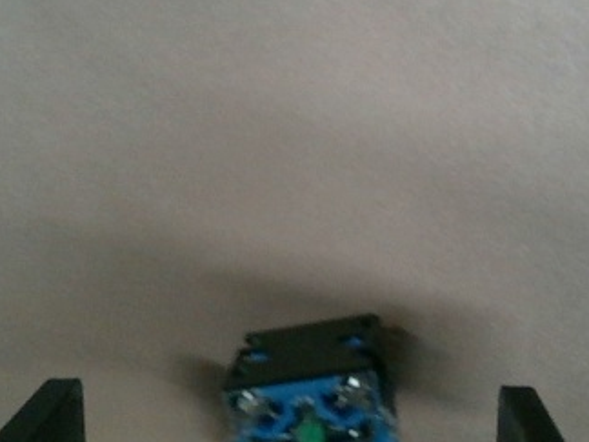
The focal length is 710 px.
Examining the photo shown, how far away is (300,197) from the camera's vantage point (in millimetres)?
165

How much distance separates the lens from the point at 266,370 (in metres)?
0.156

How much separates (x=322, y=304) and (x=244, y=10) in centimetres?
7.2

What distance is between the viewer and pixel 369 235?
0.545 feet

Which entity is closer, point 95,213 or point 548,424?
point 548,424

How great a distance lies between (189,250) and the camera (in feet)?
0.564

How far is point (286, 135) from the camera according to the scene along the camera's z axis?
6.33 inches

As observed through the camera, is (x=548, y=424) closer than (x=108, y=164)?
Yes

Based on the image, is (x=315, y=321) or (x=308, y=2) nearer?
(x=308, y=2)

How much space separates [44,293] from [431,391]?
0.099 m

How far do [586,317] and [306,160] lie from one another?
7.7 cm

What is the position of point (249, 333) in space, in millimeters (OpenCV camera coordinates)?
(-11, 27, 176)

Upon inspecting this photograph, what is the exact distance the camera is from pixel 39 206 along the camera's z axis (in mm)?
172

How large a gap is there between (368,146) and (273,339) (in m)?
0.050

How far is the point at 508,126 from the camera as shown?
155 mm

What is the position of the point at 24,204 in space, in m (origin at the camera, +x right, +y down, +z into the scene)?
(-0.064, -0.004, 0.172)

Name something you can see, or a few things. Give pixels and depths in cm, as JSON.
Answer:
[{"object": "blue block", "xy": [309, 424], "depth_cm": 15.0}]

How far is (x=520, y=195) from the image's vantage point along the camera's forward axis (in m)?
0.159
